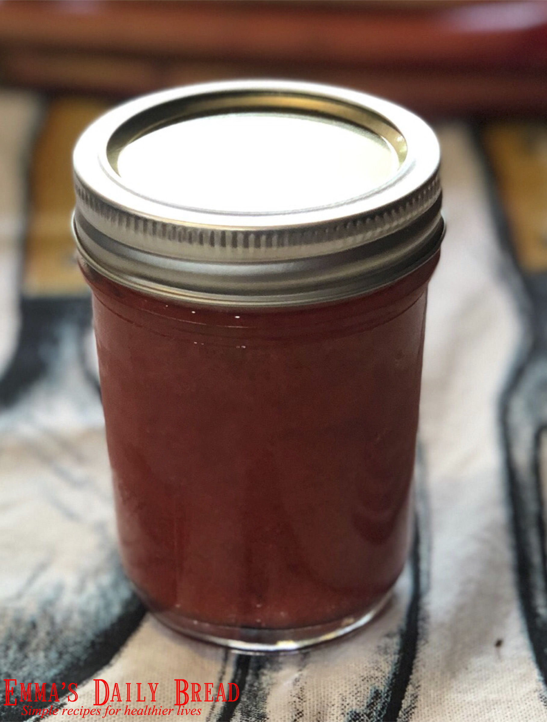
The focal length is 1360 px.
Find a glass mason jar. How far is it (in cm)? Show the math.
Pixel: (259, 349)
Edges: (255, 84), (268, 648)
Span in pixels = sqrt((268 - 255)**2 + (648 - 84)**2) = 564 px
Real span ~ 11.5 cm
Distance from the camera = focal length * real span / span in pixels = 1360 * 11.5 / 564 = 27.7 cm
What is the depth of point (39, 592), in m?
0.33
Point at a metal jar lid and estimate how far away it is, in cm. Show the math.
Pixel: (258, 193)
Edges: (76, 195), (440, 193)
Span in pixels = sqrt((440 - 76)**2 + (195 - 193)**2) = 364 px
Real span ~ 7.2 cm
Distance from the camera = focal length * real span / span in pixels = 1360 * 7.2 / 364 = 26.9 cm
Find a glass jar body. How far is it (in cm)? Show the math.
Pixel: (262, 458)
Edges: (256, 311), (271, 646)
Span in pixels = sqrt((271 - 256)**2 + (646 - 311)**2) = 335 px
Real span ~ 7.0 cm
Distance from the camera = focal length * real span / span in pixels = 1360 * 7.0 / 335 = 28.4 cm
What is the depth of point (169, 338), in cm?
26.6
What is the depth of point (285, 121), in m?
0.31
